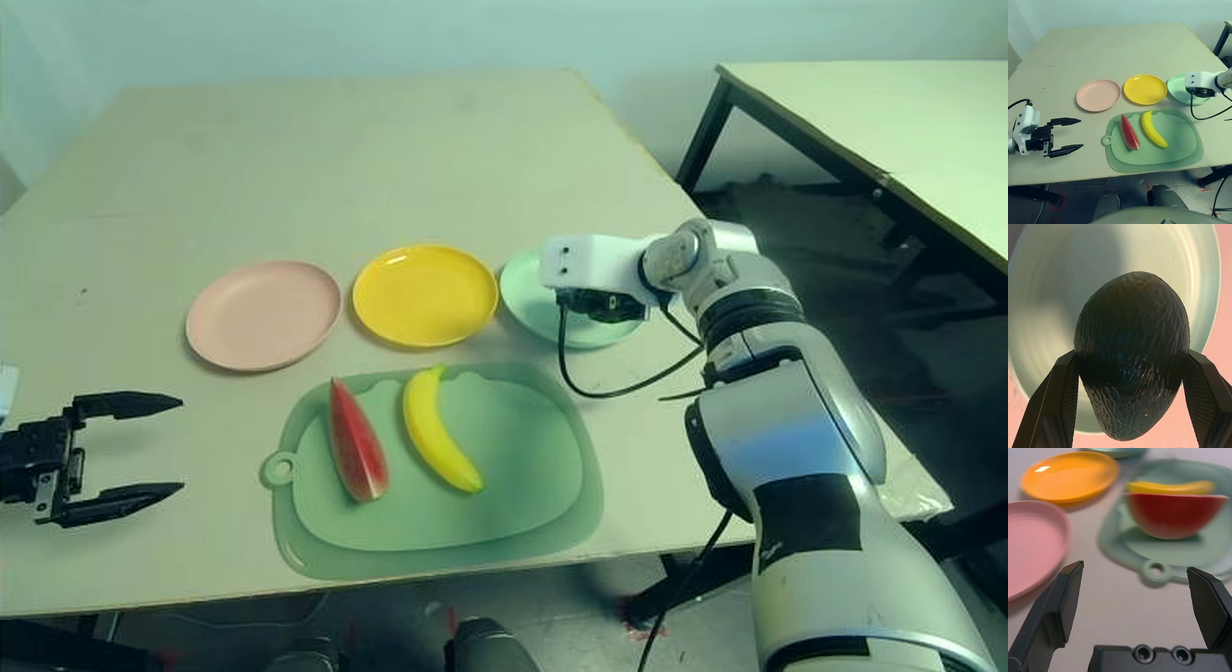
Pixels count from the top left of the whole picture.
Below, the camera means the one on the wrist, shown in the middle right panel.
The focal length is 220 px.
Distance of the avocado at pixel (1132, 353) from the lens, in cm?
9.0 cm or so.
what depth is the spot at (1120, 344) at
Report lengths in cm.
I'd say 9.0 cm.
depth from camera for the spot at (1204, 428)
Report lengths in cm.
Roughly 8.9 cm.
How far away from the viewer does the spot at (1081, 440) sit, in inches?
The camera is 8.5 in from the spot at (1081, 440).
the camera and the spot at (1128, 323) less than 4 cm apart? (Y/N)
N
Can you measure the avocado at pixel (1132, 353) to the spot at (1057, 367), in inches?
My estimate is 1.4 in.
